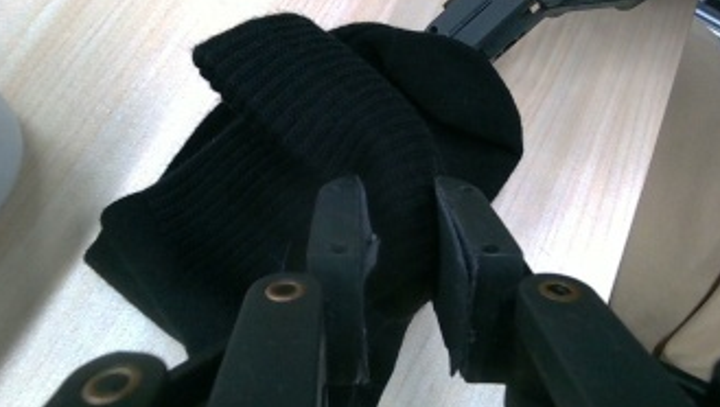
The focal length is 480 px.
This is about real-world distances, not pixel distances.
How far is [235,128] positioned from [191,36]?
0.067 meters

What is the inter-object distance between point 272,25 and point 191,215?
2.07 inches

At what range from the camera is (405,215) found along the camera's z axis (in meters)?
0.100

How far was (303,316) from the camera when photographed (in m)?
0.064

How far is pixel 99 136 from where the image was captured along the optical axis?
0.156 metres

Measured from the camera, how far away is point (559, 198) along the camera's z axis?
18.7cm

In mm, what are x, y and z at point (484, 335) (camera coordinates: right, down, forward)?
(20, 21, 78)

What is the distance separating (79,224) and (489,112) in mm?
135

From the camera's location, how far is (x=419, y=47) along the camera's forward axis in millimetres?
143

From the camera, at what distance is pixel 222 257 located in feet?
0.402

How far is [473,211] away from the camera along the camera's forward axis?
0.090m

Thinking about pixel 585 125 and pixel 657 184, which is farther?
pixel 657 184

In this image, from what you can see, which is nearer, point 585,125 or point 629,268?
point 585,125

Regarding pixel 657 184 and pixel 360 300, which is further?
pixel 657 184

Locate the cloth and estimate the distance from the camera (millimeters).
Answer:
[324,154], 109 millimeters

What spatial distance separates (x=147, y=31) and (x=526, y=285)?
158mm

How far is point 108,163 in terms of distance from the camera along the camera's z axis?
0.508 feet

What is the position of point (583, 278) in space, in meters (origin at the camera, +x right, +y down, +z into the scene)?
(0.084, 0.028, 0.182)
